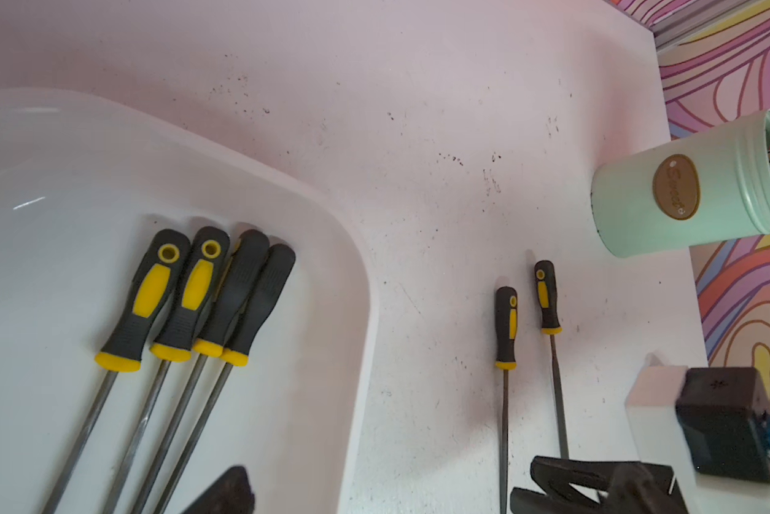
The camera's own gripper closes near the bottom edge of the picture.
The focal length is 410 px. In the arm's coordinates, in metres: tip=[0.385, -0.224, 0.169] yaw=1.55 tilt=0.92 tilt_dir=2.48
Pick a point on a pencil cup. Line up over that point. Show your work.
Pencil cup: at (689, 192)
Where the gripper would land: (243, 417)
Error right in the image ≈ 0.349 m
Error up in the image ≈ 0.166 m
Image right, in the arm's axes = (cos(yaw), sin(yaw)) = (cos(1.55), sin(1.55)) = (0.021, 1.000)
Image up, in the arm's axes = (-sin(yaw), cos(yaw)) = (-1.000, 0.021)
Move = error right × image right + error up × image up = 0.349 × (0.021, 1.000) + 0.166 × (-1.000, 0.021) = (-0.159, 0.352) m
Target = tip + move = (0.385, -0.224) + (-0.159, 0.352) = (0.226, 0.128) m
Length of the move = √((-0.159)² + 0.352²) = 0.386 m
Lined up already (within 0.02 m)? 0.386 ≥ 0.02, so no
